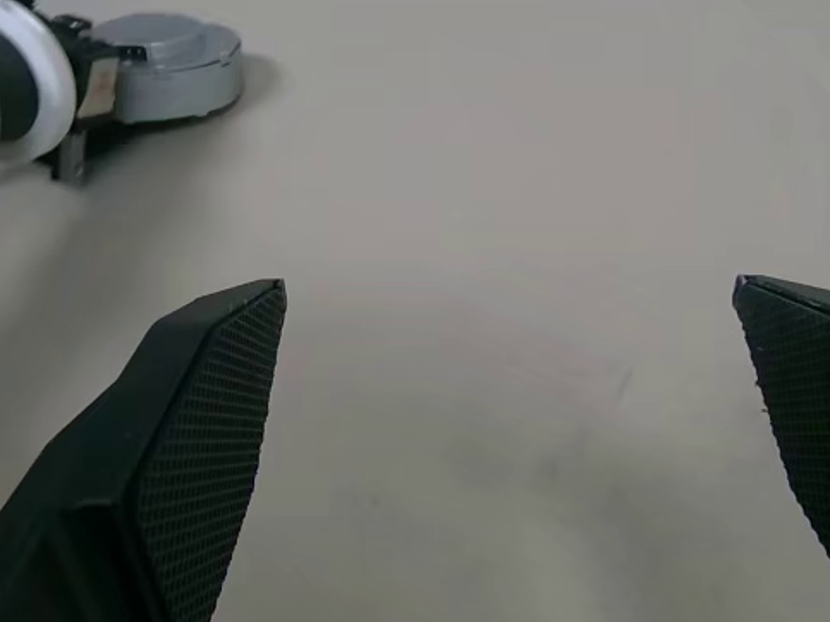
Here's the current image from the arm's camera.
Would the lid @ <172, 54> make it through a 3 cm-wide passage? Return a boolean.
Answer:
False
Range to the lid @ <172, 54> (cm)? Digits only.
Answer:
32.3
